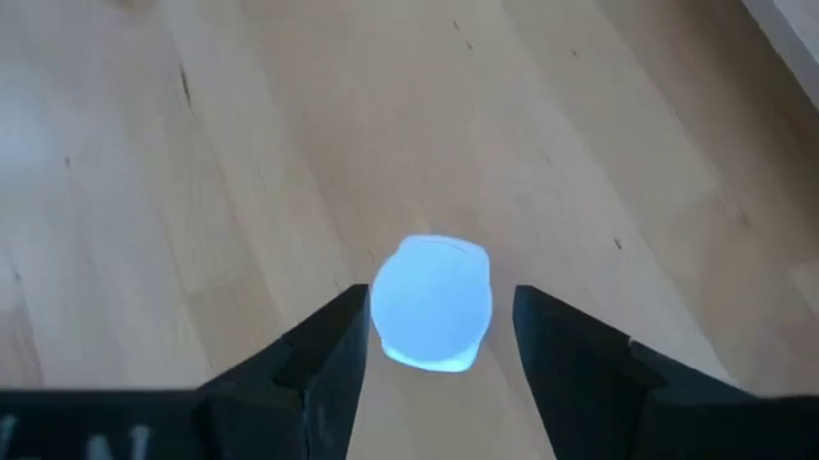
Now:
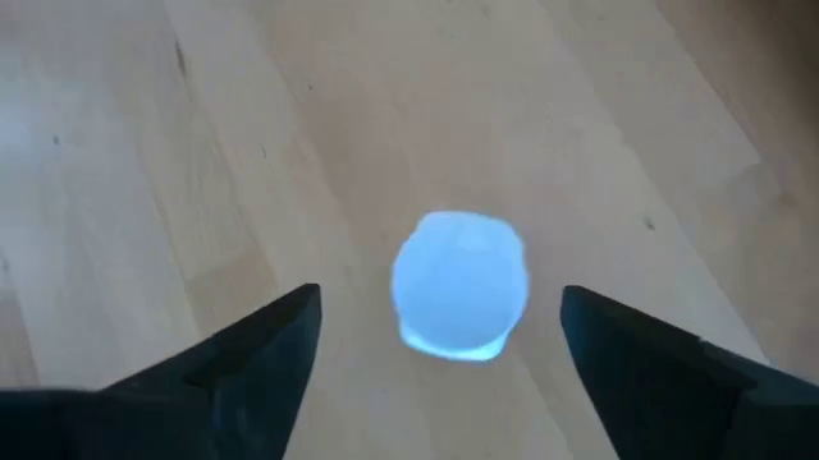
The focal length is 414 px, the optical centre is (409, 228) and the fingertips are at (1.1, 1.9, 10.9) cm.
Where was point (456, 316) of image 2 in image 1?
[426, 331]
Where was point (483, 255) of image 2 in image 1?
[453, 275]
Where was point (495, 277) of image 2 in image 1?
[464, 295]
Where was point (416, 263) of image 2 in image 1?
[394, 284]
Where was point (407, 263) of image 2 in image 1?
[386, 283]
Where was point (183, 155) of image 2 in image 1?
[185, 176]
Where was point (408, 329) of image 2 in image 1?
[389, 343]
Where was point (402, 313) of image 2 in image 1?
[380, 330]
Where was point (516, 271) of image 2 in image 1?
[482, 288]
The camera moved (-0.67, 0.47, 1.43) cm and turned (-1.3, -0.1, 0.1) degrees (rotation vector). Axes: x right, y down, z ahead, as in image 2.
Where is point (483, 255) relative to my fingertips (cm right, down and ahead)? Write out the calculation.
Same point in image 1: (453, 275)
Lens distortion: small
Without the rotation = (453, 275) rotated by (1.3, 0.1, -0.1) degrees = (454, 265)
Disparity in x = 454 − 483 = -29 px
Pixels from centre = 454 − 409 = 45 px
Depth = (focal length × move right − pixels from centre × move ahead) / disparity = (414 × (-0.67) − 45 × 1.43) / (-29) = (-277.38 − 64.35) / (-29) = -341.73 / (-29) = 11.8 cm
Right of the camera = (x − centre x) × depth / focal length = (483 − 409) × 11.8 / 414 = 2.1 cm
Down from the camera = (y − centre y) × depth / focal length = (255 − 228) × 11.8 / 414 = 0.8 cm
Offset = (right, down, depth) − fingertips = (2.1, 0.8, 11.8) − (1.1, 1.9, 10.9) = (1.0, -1.1, 0.9) cm
Would closing now pinch that exact spot? maybe
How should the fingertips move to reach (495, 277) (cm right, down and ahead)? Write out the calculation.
Same point in image 1: (464, 295)
Lens distortion: small
Without the rotation = (464, 295) rotated by (1.3, 0.1, -0.1) degrees = (465, 285)
Disparity in x = 465 − 495 = -30 px
Pixels from centre = 465 − 409 = 56 px
Depth = (focal length × move right − pixels from centre × move ahead) / disparity = (414 × (-0.67) − 56 × 1.43) / (-30) = (-277.38 − 80.08) / (-30) = -357.46 / (-30) = 11.9 cm
Right of the camera = (x − centre x) × depth / focal length = (495 − 409) × 11.9 / 414 = 2.5 cm
Down from the camera = (y − centre y) × depth / focal length = (277 − 228) × 11.9 / 414 = 1.4 cm
Offset = (right, down, depth) − fingertips = (2.5, 1.4, 11.9) − (1.1, 1.9, 10.9) = (1.4, -0.5, 1.0) cm
Would closing now pinch that exact spot? maybe
